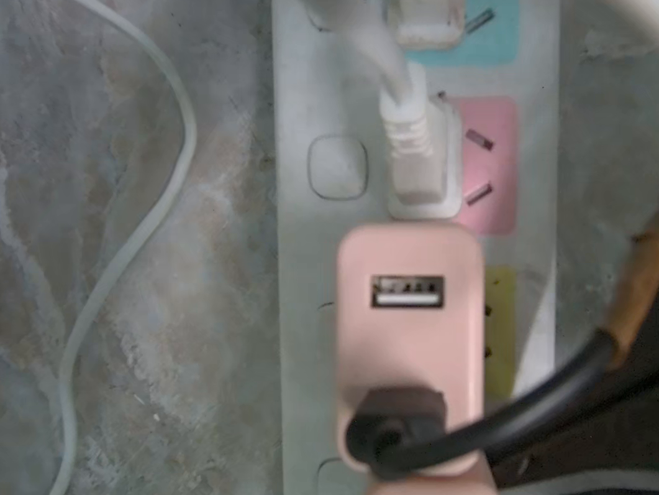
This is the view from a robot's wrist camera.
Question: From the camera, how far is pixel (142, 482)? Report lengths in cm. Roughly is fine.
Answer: I'd estimate 16 cm.

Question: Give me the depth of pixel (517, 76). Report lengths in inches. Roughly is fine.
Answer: I'd estimate 4 in.

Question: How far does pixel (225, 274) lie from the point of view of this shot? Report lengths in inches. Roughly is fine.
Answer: The camera is 6 in from pixel (225, 274).

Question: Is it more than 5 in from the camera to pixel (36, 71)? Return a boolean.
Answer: True

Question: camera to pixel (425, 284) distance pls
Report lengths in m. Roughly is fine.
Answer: I'd say 0.07 m.

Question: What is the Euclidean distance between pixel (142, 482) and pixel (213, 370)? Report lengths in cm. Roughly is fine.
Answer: That's roughly 5 cm.

